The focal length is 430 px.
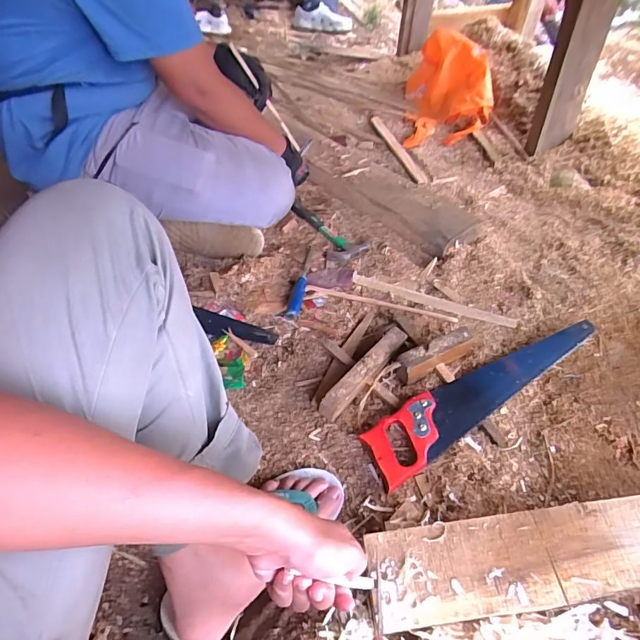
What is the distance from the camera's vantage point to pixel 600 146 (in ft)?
3.38

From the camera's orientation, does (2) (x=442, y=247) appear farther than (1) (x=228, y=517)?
Yes

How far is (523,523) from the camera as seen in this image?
1.673 ft

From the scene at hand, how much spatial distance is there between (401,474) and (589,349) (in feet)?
1.30

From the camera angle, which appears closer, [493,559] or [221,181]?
[493,559]

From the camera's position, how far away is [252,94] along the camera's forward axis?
39.86 inches

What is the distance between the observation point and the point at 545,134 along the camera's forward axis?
1.08m

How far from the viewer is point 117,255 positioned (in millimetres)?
355

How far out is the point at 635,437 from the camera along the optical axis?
0.62 m

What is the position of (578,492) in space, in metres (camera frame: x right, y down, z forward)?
(0.350, 0.233, 0.581)

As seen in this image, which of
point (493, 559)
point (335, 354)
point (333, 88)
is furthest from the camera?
point (333, 88)

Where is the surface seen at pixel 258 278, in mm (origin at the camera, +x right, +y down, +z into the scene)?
(-125, -84, 871)

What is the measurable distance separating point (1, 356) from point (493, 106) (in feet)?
4.31

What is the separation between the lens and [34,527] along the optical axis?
0.892 ft

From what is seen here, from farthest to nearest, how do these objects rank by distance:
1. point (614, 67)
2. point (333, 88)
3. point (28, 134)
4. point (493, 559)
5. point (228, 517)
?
point (614, 67), point (333, 88), point (28, 134), point (493, 559), point (228, 517)

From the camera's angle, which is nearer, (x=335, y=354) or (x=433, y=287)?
(x=335, y=354)

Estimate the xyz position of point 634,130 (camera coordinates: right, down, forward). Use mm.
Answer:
(750, -451, 1022)

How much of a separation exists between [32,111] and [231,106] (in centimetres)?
35.9

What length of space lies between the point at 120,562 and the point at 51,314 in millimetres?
387

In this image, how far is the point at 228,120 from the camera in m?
0.88

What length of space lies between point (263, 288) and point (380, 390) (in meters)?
0.32

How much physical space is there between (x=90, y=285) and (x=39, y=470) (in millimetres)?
143

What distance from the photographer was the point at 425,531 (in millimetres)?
513
